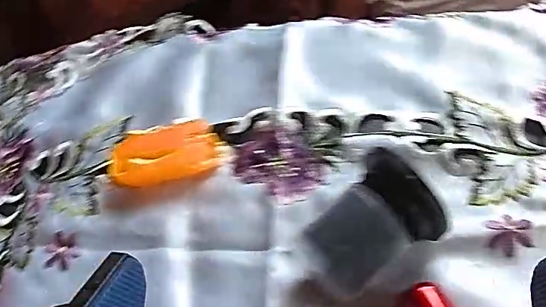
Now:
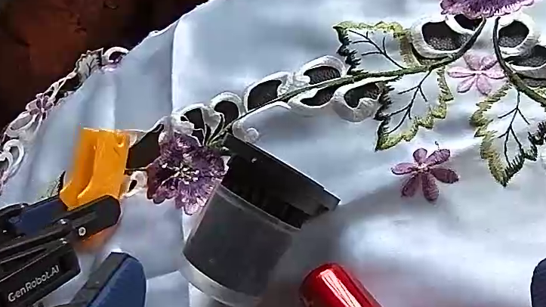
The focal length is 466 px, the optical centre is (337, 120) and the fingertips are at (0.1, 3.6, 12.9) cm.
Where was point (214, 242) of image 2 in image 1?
[347, 232]
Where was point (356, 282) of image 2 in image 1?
[450, 303]
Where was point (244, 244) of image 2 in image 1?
[369, 243]
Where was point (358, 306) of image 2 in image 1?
out of view
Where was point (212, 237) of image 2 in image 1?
[347, 227]
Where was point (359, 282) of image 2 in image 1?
[452, 303]
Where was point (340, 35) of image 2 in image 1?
[452, 100]
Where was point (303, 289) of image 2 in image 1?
[407, 297]
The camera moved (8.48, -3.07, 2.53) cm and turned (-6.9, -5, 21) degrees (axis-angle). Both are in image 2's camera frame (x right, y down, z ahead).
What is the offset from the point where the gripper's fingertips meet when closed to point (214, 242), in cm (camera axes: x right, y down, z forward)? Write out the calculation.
In image 1: (347, 232)
Lens distortion: small
Corrected for the turn = (347, 232) rotated by (6.9, 5, -21) degrees = (415, 158)
Parallax in x = 415 - 214 = 201 px
Pixels from centre = 415 - 337 = 78 px
Depth = (focal length * move right - pixels from centre * move ahead) / parallax = (466 * 8.48 - 78 * 2.53) / 201 = (3951.68 - 197.34) / 201 = 3754.34 / 201 = 18.7 cm
Right of the camera ≈ -5.2 cm
Down from the camera ≈ 5.1 cm
Offset = (right, down, depth) - fingertips = (-5.2, 5.1, 18.7) - (0.1, 3.6, 12.9) = (-5.3, 1.5, 5.8) cm
Between the fingers? no
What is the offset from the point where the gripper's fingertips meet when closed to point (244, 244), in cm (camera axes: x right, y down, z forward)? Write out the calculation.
In image 1: (369, 243)
Lens distortion: small
Corrected for the turn = (369, 243) rotated by (6.9, 5, -21) degrees = (440, 160)
Parallax in x = 440 - 244 = 196 px
Pixels from centre = 440 - 337 = 103 px
Depth = (focal length * move right - pixels from centre * move ahead) / parallax = (466 * 8.48 - 103 * 2.53) / 196 = (3951.68 - 260.59) / 196 = 3691.09 / 196 = 18.8 cm
Right of the camera ≈ -3.9 cm
Down from the camera ≈ 5.2 cm
Offset = (right, down, depth) - fingertips = (-3.9, 5.2, 18.8) - (0.1, 3.6, 12.9) = (-4.0, 1.6, 5.9) cm
Between the fingers? no
